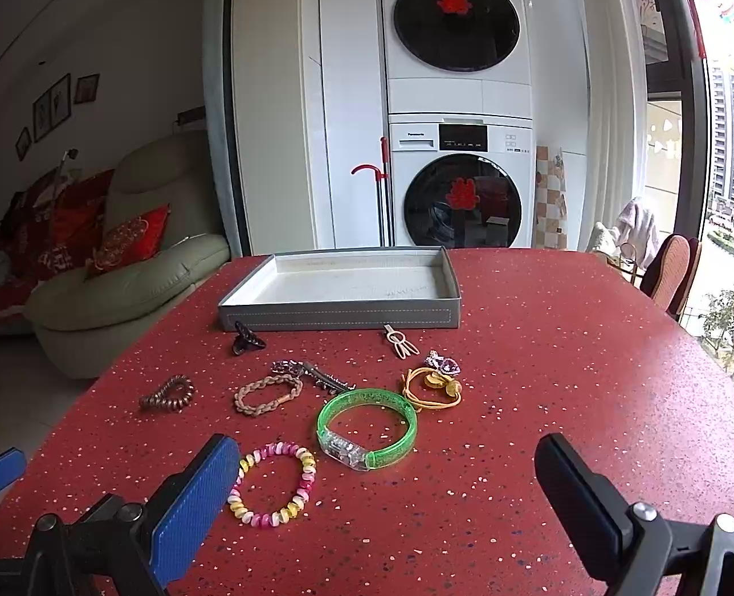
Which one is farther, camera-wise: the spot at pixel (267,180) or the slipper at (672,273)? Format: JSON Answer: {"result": "spot at pixel (267,180)"}
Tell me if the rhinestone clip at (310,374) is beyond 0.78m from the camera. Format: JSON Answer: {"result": false}
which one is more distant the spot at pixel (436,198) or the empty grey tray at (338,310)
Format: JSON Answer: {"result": "spot at pixel (436,198)"}
